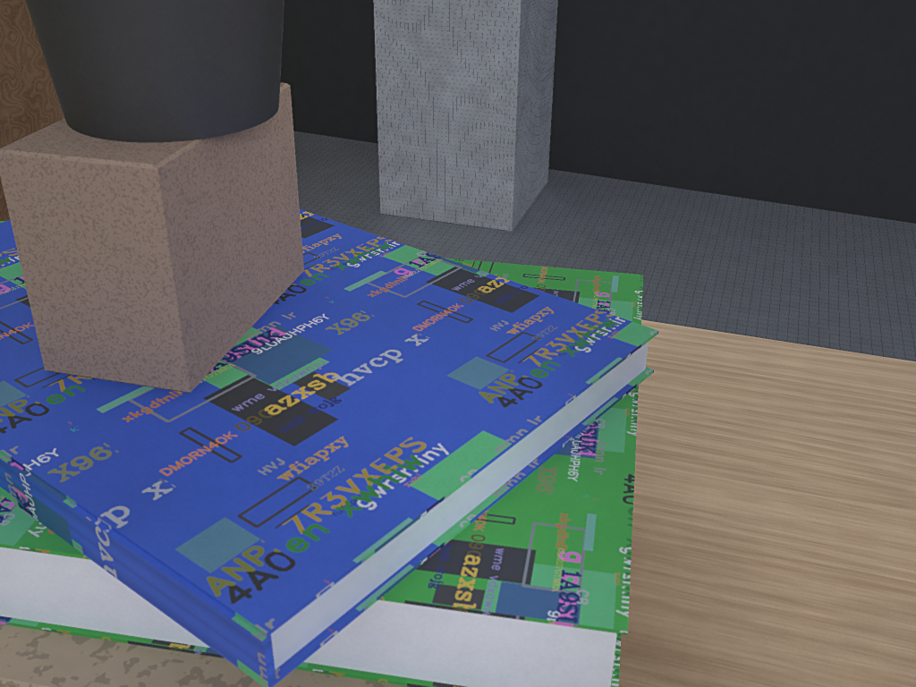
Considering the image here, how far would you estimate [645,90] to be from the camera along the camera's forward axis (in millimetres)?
3202

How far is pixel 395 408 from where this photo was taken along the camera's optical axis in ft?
0.788

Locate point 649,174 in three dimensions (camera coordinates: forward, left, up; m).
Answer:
(3.324, -0.650, 0.571)

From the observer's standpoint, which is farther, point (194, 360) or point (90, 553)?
point (194, 360)

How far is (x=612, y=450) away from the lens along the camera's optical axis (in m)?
0.249

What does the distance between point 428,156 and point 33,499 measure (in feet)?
9.108

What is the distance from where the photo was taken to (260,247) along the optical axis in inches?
10.76

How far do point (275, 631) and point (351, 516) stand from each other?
0.031 metres

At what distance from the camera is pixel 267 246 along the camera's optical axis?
0.910 feet

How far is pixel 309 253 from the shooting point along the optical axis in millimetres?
320

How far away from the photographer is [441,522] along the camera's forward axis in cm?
21.7

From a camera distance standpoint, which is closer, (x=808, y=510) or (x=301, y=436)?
(x=301, y=436)

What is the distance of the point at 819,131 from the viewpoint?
9.975 feet

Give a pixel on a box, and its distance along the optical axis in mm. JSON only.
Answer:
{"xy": [152, 246], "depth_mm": 226}

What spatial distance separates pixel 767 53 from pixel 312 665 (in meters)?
3.101

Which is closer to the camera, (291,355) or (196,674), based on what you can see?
(196,674)

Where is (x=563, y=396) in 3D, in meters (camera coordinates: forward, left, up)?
(0.245, -0.026, -0.013)
